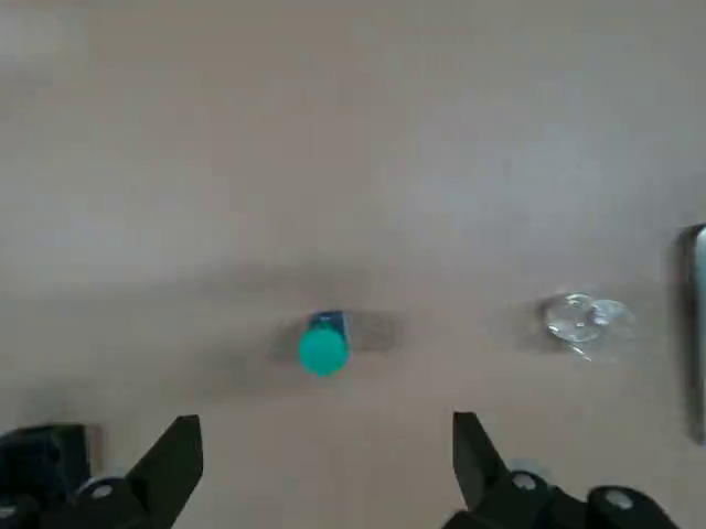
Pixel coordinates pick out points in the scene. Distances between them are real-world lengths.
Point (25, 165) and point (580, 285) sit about 53.0 centimeters from each other.
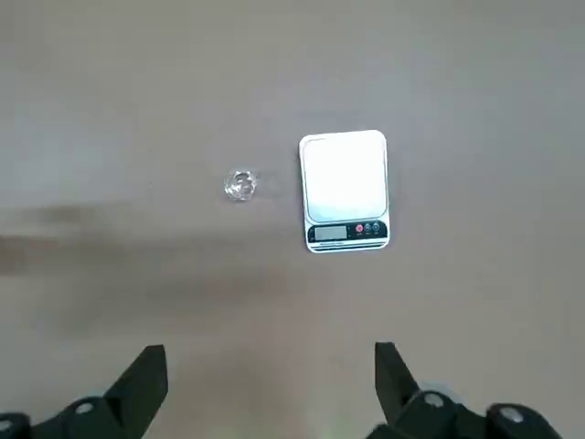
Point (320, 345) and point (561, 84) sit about 62.5 centimeters from each other.
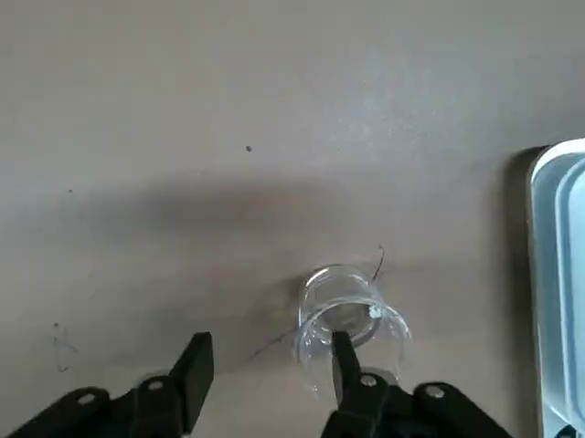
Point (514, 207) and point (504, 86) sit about 6.6 centimeters from each other.
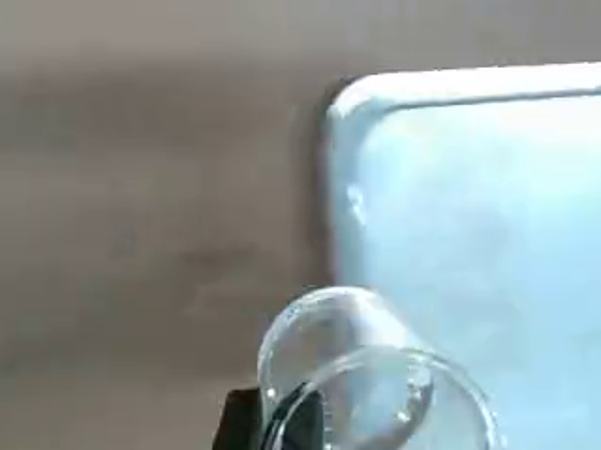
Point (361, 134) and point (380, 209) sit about 2.4 centimeters from each other.
